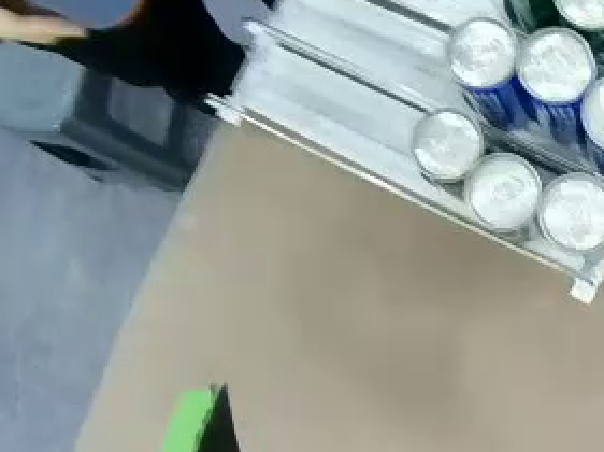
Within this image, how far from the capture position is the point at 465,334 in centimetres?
62.8

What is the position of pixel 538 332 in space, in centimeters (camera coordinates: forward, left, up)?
(60.5, -19.0, -8.9)

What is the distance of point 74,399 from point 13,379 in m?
0.208

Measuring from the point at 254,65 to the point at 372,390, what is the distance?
1.037 feet

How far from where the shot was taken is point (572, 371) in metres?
0.591

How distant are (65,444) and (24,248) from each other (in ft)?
1.665

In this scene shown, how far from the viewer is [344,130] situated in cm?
68.0

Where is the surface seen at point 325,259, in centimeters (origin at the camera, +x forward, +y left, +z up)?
(68.1, -2.0, -2.9)

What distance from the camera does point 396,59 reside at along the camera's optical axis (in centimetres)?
66.8

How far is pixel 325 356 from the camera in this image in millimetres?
673

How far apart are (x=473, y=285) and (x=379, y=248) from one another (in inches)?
3.47

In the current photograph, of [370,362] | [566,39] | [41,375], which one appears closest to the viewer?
[566,39]

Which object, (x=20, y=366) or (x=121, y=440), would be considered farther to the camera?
(x=20, y=366)

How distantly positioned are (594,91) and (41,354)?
1.714m

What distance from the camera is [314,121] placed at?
0.692 m

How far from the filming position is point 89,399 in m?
1.822

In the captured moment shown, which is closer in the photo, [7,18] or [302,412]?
[7,18]

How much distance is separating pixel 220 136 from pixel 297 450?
299mm

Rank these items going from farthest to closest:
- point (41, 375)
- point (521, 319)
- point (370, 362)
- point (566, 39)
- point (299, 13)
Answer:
point (41, 375) → point (299, 13) → point (370, 362) → point (521, 319) → point (566, 39)

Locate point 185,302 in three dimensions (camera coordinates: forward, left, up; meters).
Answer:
(0.731, 0.111, -0.073)

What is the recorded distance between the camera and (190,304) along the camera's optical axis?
2.392 ft

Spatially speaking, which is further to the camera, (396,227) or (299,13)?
(299,13)

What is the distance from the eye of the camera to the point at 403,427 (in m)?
0.640
